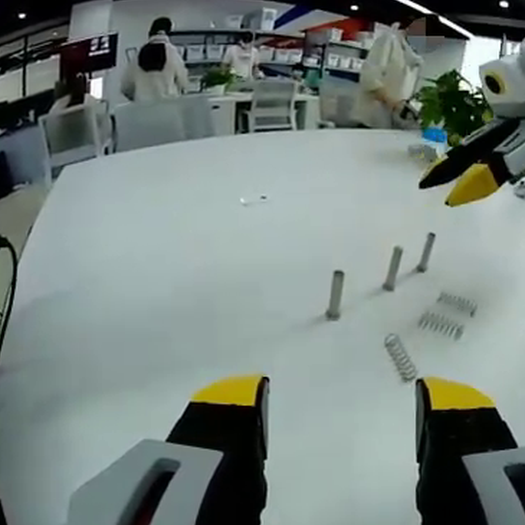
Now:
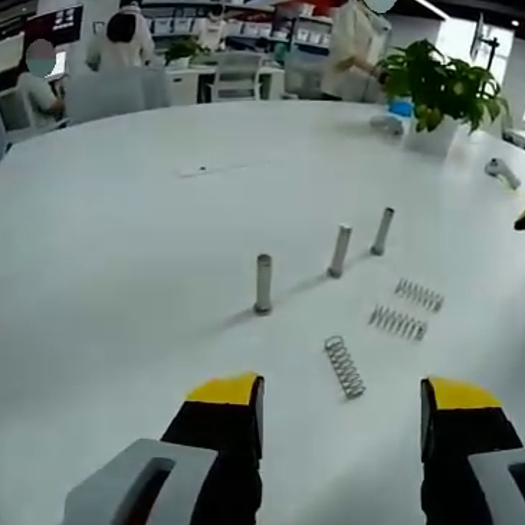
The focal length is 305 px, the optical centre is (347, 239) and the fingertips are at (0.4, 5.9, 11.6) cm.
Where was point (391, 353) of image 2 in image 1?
[436, 348]
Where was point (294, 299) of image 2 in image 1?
[359, 307]
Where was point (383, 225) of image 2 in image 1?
[426, 247]
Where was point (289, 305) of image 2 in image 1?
[355, 312]
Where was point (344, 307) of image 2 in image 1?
[398, 313]
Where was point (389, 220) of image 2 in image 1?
[431, 243]
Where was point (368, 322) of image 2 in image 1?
[418, 325]
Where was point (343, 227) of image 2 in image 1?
[396, 248]
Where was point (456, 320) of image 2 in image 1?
[486, 323]
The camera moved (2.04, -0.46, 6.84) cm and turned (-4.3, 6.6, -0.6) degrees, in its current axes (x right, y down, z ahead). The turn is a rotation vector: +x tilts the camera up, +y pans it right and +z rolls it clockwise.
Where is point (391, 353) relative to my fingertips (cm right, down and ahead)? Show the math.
Match in image 1: (436, 348)
Lens distortion: too large to triangulate
Depth by eye ≈ 24.8 cm
Right of the camera ≈ 3.8 cm
Down from the camera ≈ 9.8 cm
From the fingertips = (right, down, depth) - fingertips = (3.8, 9.8, 24.8) - (0.4, 5.9, 11.6) = (3.4, 3.9, 13.2) cm
Between the fingers? no
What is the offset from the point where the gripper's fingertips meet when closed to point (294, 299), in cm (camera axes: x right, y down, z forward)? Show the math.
Match in image 1: (359, 307)
Lens distortion: small
With the camera's turn undone = (359, 307) rotated by (4.3, -6.6, 0.6) degrees = (323, 283)
Parallax in x = 323 - 294 = 29 px
Pixels from centre = 323 - 347 = -24 px
Depth = (focal length * move right - pixels from centre * move ahead) / parallax = (305 * 2.04 - (-24) * 6.84) / 29 = (622.2 - (-164.16)) / 29 = 786.36 / 29 = 27.1 cm
Right of the camera ≈ -4.9 cm
Down from the camera ≈ 5.5 cm
From the fingertips = (right, down, depth) - fingertips = (-4.9, 5.5, 27.1) - (0.4, 5.9, 11.6) = (-5.3, -0.4, 15.5) cm
Between the fingers? no
